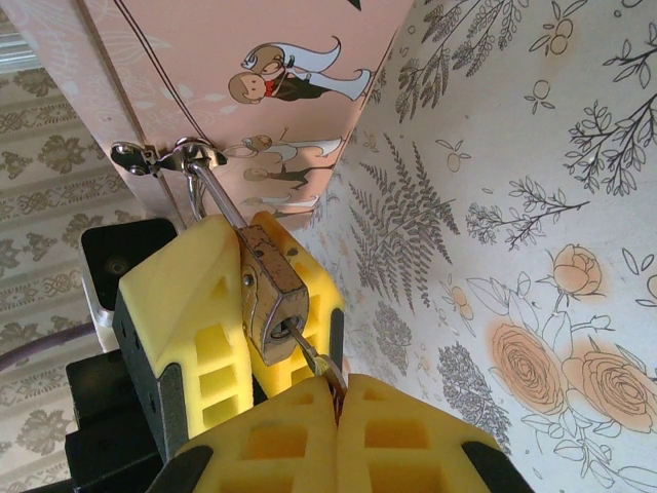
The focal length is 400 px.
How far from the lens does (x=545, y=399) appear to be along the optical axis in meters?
0.159

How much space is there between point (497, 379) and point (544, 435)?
29 millimetres

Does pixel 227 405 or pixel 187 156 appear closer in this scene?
pixel 227 405

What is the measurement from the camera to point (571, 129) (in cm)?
11.3

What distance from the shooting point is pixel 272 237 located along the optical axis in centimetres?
10.9

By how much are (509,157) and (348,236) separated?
0.191 m

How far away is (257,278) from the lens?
0.099 metres

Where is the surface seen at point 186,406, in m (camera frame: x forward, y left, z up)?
(0.103, 0.038, -0.042)

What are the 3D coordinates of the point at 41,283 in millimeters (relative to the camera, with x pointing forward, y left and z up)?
(638, 467, -61)

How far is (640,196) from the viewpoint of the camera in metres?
0.102

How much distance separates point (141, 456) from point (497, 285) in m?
0.145

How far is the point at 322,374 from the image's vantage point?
9.1 centimetres

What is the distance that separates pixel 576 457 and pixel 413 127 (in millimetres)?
152

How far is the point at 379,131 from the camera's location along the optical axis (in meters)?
0.221

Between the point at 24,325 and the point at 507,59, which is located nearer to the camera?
the point at 507,59

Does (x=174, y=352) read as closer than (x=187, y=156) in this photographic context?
Yes

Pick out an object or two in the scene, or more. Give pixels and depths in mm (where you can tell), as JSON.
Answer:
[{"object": "tiny brass-gold padlock", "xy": [272, 293], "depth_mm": 95}, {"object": "floral worktop", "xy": [493, 205], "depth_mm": 154}, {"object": "small silvery key", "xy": [311, 357]}]

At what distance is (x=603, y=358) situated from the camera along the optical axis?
0.418 ft
